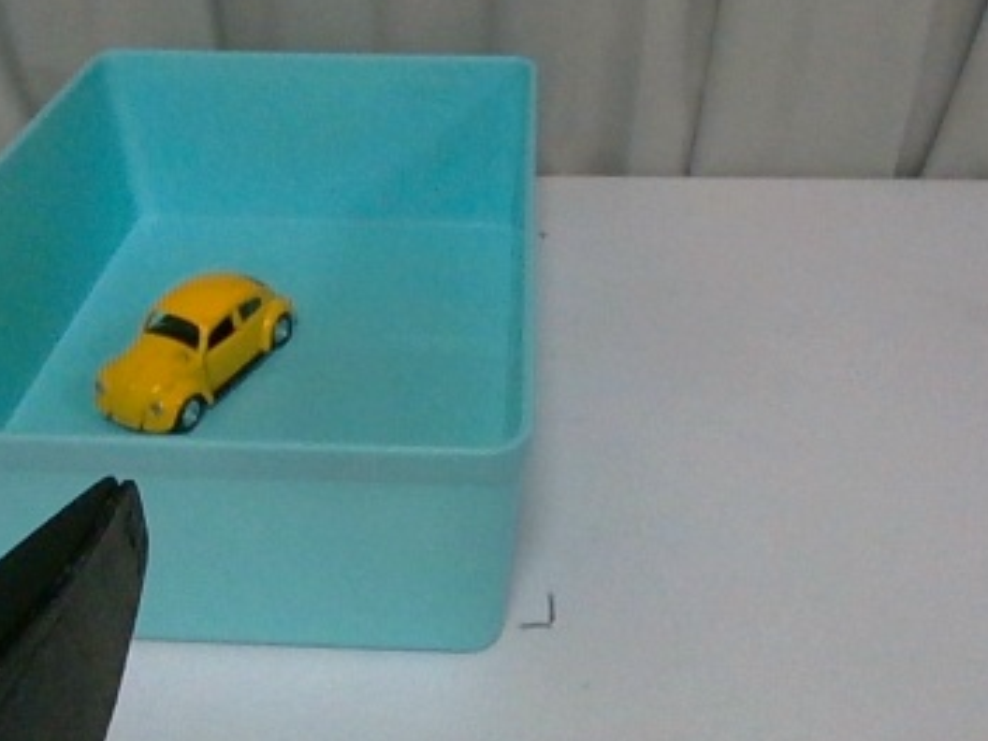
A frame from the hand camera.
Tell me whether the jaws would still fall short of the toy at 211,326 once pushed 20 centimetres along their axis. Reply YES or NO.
YES.

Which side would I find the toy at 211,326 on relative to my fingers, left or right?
Left.

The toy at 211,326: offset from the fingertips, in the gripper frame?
12.3 centimetres to the left; 20.3 centimetres down; 32.9 centimetres forward.

